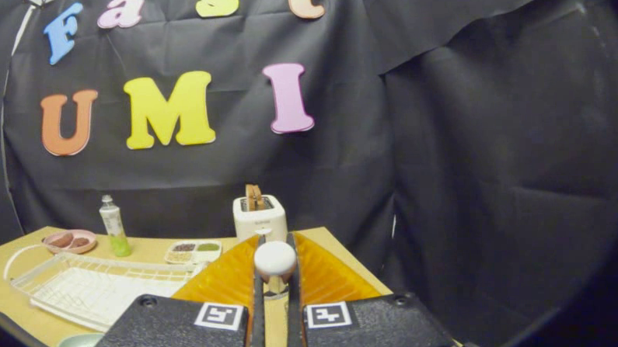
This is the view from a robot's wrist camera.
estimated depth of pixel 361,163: 38.6 inches.
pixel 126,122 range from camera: 28.0 inches.
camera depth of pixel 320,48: 35.1 inches.
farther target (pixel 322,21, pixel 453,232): Pixel 322,21.
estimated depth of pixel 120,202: 28.6 inches.
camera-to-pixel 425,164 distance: 31.4 inches.
